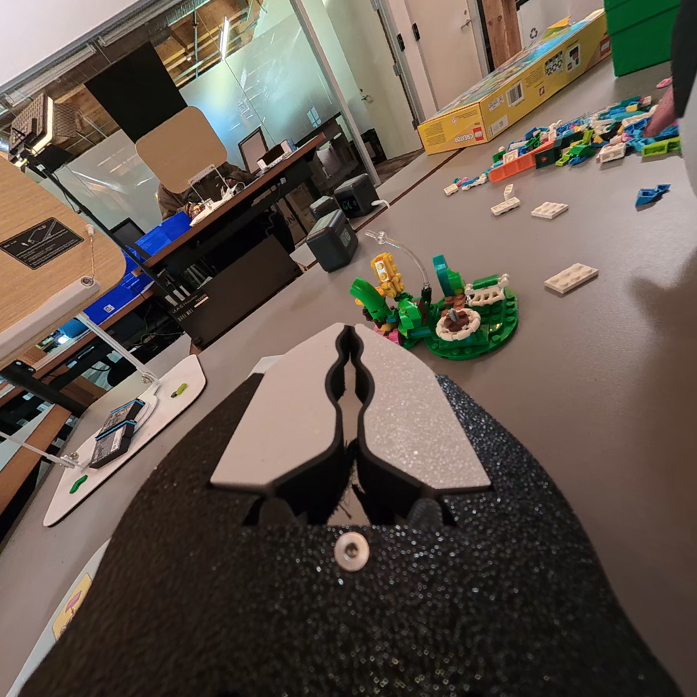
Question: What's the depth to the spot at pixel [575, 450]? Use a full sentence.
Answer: The depth of the spot at pixel [575, 450] is 128 mm.

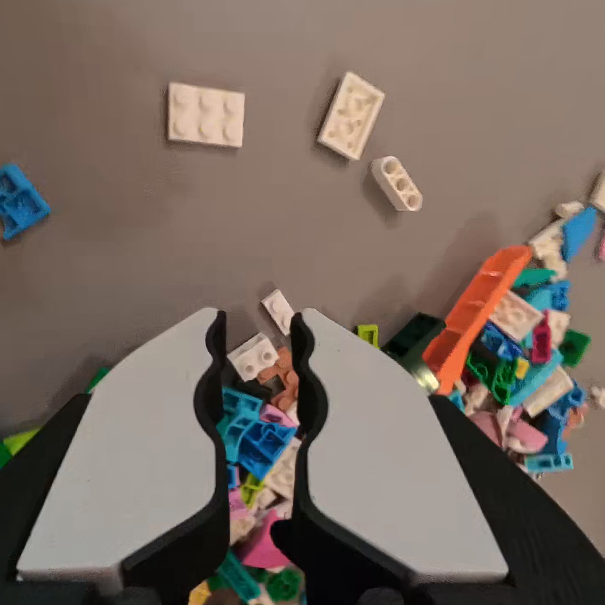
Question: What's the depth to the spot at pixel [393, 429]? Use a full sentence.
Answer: The depth of the spot at pixel [393, 429] is 86 mm.

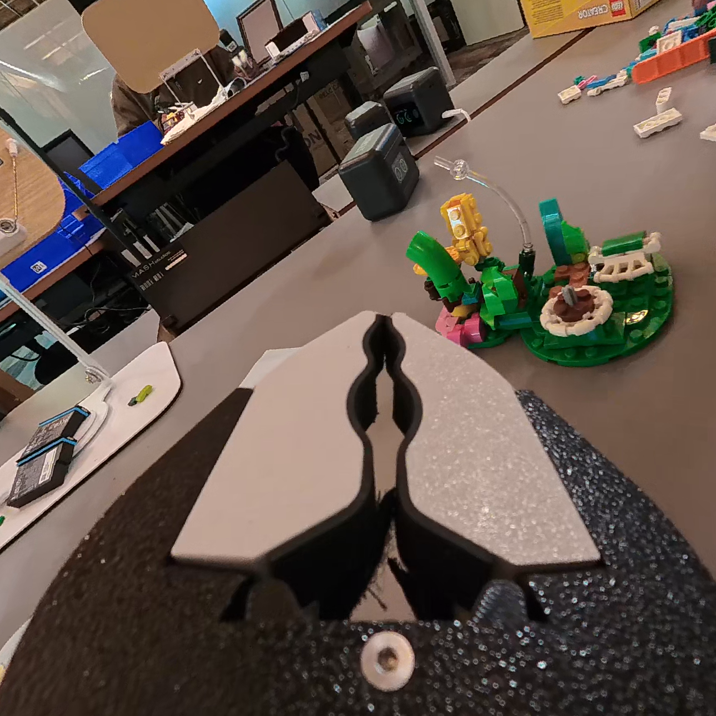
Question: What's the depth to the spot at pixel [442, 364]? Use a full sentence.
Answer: The depth of the spot at pixel [442, 364] is 103 mm.

